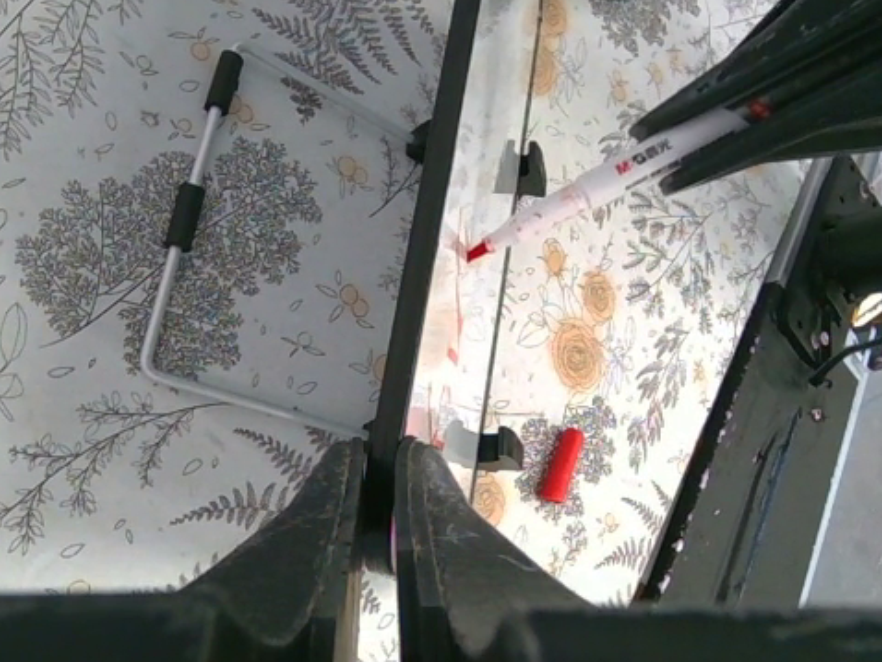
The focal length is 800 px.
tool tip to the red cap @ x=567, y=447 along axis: 15 cm
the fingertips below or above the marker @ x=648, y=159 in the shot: below
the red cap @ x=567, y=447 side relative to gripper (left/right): right
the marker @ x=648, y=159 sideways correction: right by 7 cm
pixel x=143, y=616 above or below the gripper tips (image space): below
